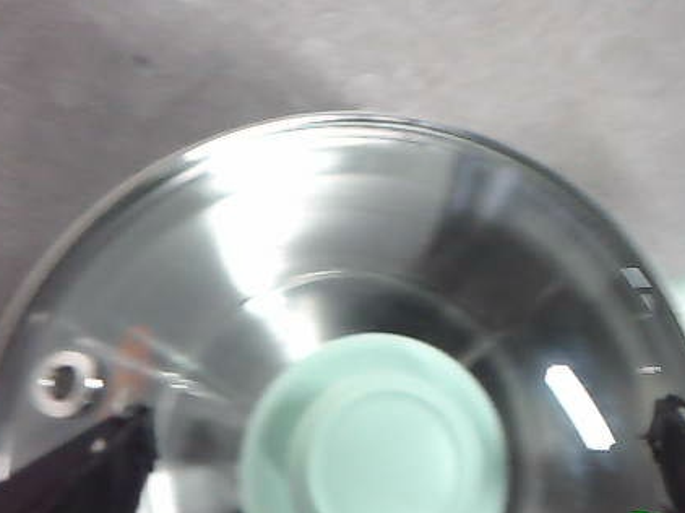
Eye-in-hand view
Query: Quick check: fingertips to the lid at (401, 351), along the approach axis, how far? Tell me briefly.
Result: Around 0.009 m to go.
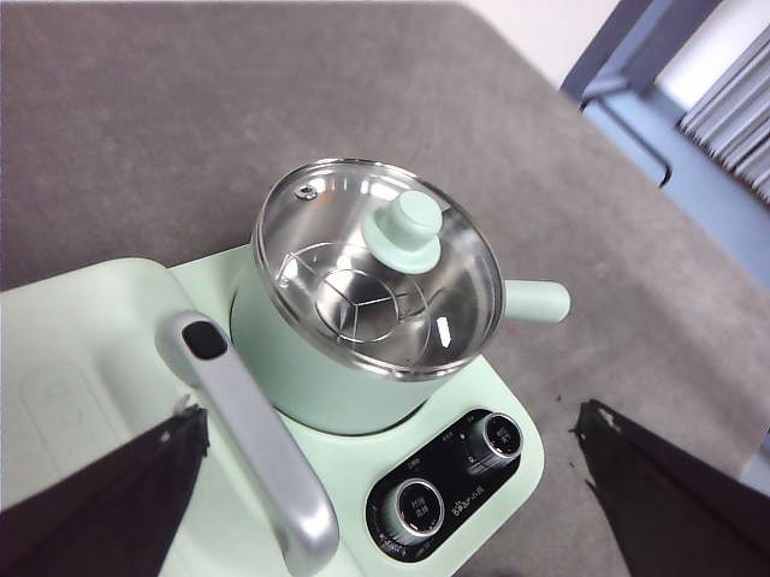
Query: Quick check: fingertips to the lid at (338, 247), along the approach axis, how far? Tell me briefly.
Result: Around 0.217 m to go.
